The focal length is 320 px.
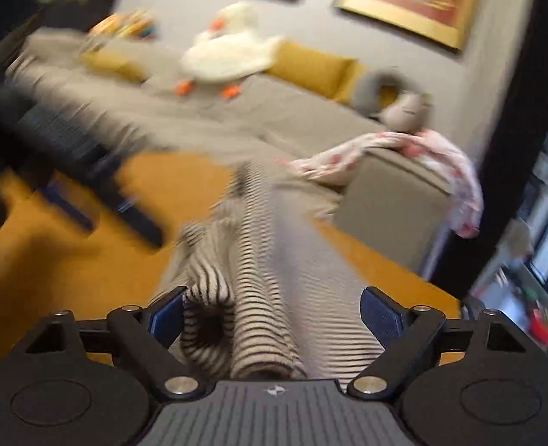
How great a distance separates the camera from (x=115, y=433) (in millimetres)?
39

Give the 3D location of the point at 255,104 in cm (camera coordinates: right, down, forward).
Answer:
(-8.6, -54.8, 141.0)

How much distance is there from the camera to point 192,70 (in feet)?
4.74

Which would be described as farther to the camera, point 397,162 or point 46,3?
point 46,3

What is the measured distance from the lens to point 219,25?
1563 millimetres

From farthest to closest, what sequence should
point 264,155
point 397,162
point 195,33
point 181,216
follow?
point 195,33 > point 264,155 > point 397,162 > point 181,216

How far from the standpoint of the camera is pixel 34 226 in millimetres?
228

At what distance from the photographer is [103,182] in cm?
12.6

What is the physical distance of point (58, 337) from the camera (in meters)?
0.07

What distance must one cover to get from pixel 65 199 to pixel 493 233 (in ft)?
4.35

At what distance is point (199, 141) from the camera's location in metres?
0.97

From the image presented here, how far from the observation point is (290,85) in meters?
1.39

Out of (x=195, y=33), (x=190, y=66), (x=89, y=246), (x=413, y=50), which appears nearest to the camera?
(x=89, y=246)

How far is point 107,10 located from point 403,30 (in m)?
2.28

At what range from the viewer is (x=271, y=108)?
1386 mm

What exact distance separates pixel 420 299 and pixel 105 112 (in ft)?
3.76

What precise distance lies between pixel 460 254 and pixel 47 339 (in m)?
1.32

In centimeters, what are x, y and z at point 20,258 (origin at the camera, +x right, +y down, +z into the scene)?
(-19.7, 2.9, 19.0)

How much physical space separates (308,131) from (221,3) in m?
1.09

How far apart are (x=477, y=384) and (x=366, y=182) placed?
693 millimetres

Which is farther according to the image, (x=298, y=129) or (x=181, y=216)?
(x=298, y=129)

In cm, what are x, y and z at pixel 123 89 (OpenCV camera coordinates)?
(-73.5, -64.7, 133.2)

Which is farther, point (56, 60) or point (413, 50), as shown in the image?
point (56, 60)
